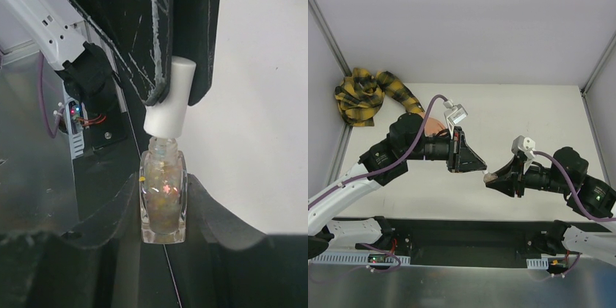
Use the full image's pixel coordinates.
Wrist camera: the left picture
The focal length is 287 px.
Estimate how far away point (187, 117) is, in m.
0.547
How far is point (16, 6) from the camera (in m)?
0.395
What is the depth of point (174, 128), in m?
0.114
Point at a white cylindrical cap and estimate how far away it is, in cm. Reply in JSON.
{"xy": [168, 106], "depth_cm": 10.9}
